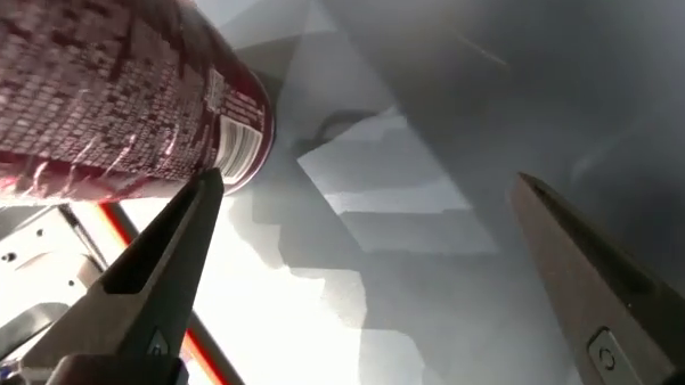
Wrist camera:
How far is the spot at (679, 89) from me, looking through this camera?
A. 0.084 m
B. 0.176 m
B. 0.176 m
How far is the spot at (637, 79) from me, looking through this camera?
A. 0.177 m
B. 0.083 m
A. 0.177 m
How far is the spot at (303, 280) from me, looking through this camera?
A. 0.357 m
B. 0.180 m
B. 0.180 m
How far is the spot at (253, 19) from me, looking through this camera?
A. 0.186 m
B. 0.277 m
A. 0.186 m
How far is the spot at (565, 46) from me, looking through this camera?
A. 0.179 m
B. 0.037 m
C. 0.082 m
A. 0.179 m
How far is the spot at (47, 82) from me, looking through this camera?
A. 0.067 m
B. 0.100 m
A. 0.067 m
